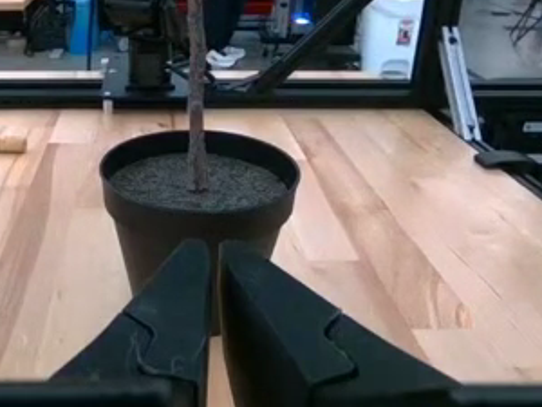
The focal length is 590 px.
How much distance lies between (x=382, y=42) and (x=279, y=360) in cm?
365.0

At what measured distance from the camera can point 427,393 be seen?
1.63 inches

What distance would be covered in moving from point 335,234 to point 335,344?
16.92 inches

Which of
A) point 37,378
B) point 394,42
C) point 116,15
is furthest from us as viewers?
point 394,42

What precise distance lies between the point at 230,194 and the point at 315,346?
28.7 cm

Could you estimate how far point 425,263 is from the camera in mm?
472

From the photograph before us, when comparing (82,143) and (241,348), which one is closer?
(241,348)

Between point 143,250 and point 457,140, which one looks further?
point 457,140

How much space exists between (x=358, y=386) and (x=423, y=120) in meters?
0.74

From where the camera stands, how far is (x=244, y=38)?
451.9cm

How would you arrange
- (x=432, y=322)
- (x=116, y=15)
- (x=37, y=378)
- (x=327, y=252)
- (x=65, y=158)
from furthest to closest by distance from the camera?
(x=116, y=15) → (x=65, y=158) → (x=327, y=252) → (x=432, y=322) → (x=37, y=378)

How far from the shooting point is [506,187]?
611 mm

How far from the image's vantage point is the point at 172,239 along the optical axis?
31.2cm

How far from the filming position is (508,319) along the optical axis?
421 millimetres

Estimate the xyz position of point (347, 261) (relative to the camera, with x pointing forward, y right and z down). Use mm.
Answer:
(462, 55, 43)

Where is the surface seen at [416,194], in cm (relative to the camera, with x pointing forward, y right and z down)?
(57.9, 13.1, -0.9)

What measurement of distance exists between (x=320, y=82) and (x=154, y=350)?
0.78m

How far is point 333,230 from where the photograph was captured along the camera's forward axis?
0.50 meters

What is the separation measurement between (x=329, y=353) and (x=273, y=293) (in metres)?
0.02

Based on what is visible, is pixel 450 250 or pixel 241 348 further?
pixel 450 250

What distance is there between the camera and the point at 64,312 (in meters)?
0.37

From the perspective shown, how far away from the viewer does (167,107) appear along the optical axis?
0.73 m

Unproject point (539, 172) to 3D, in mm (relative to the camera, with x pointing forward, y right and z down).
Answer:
(655, 269, -33)
